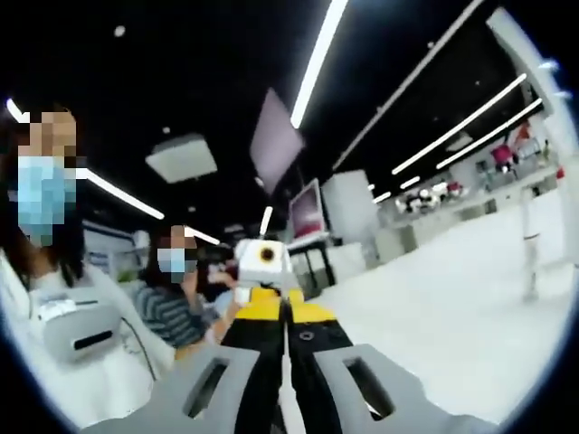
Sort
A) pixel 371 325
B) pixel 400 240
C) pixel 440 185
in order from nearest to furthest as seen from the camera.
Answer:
pixel 371 325, pixel 400 240, pixel 440 185

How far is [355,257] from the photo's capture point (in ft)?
6.794

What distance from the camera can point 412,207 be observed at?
428.5 centimetres

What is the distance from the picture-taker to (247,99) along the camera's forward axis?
2091 millimetres

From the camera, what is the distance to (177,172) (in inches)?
108.26

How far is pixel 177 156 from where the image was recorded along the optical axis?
2.378 metres

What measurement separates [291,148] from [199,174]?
2.772 meters

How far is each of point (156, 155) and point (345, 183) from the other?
4.283m

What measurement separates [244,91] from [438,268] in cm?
248.4

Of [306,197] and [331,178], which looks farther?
[331,178]

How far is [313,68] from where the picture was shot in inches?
59.45

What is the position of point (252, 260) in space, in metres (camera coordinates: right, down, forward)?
(-0.051, 0.065, 0.269)

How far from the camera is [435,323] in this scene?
171 millimetres

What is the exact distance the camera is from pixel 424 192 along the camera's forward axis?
164.34 inches

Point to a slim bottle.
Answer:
[531, 242]

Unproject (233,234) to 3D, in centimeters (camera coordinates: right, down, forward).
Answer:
(-161.0, 56.5, 556.6)

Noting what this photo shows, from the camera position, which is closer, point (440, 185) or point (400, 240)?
point (400, 240)

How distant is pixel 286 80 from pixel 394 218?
4.168m
